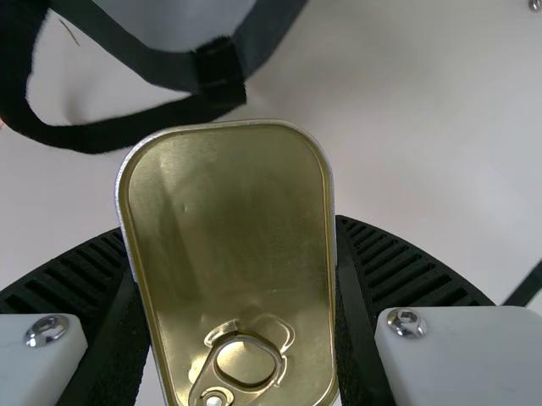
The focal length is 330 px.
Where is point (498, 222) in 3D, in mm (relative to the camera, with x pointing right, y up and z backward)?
(194, -17, -282)

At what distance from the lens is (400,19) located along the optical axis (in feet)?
0.89

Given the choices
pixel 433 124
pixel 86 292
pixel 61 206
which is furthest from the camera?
pixel 433 124

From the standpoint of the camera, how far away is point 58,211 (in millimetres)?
241

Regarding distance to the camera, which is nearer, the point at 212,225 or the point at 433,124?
the point at 212,225

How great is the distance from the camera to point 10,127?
0.24 m

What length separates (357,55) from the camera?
26.7 cm

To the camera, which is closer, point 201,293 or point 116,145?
point 201,293

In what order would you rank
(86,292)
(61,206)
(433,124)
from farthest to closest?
1. (433,124)
2. (61,206)
3. (86,292)

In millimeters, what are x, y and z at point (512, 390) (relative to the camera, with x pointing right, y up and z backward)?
(38, -29, -51)

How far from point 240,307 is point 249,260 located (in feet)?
0.04

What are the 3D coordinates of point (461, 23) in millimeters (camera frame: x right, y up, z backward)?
(160, 152, -278)

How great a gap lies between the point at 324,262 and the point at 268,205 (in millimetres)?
23

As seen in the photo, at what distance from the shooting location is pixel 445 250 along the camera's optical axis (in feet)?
0.91

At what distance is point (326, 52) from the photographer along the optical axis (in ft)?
0.87

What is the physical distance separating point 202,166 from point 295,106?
0.19 metres

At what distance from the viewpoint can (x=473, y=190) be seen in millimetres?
279

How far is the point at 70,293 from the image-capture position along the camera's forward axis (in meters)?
0.08

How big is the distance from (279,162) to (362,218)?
0.634ft

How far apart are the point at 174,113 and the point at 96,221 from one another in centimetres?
9.8

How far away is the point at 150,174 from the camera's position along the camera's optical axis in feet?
0.28

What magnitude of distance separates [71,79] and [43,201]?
92 mm

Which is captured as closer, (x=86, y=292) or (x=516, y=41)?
(x=86, y=292)
